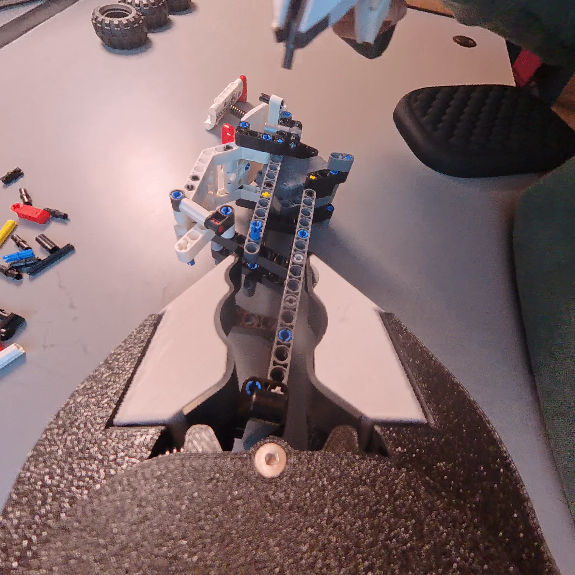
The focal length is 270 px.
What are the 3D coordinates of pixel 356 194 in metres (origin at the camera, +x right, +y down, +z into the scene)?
(0.060, -0.083, 0.247)

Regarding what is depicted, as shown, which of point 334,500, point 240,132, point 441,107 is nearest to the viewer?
point 334,500

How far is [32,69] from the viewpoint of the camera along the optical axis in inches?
10.87

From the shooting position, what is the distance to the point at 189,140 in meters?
0.26

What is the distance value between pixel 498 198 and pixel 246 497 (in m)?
0.32

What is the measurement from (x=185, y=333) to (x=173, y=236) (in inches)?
5.56

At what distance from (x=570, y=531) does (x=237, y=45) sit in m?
0.52

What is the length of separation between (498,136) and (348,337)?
31.3 centimetres

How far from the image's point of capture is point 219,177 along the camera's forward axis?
235 millimetres

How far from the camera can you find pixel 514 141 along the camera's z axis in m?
0.27

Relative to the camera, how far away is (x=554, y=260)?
0.612 ft

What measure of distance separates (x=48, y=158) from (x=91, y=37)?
211 mm

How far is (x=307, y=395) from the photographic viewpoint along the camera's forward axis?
6.49 inches

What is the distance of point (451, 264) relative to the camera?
22.3cm

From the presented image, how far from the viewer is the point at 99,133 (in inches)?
9.67

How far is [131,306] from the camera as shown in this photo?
176 millimetres

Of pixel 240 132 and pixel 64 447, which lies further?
pixel 240 132

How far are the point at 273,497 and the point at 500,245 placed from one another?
0.896 feet

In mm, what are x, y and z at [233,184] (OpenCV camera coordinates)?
(-34, -64, 171)

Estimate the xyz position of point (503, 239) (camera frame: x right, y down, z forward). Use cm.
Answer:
(18.5, -4.1, 24.2)

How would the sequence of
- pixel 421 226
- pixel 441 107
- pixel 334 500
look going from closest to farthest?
1. pixel 334 500
2. pixel 421 226
3. pixel 441 107

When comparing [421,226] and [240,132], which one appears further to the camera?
[421,226]

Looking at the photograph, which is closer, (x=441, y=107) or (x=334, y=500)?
(x=334, y=500)
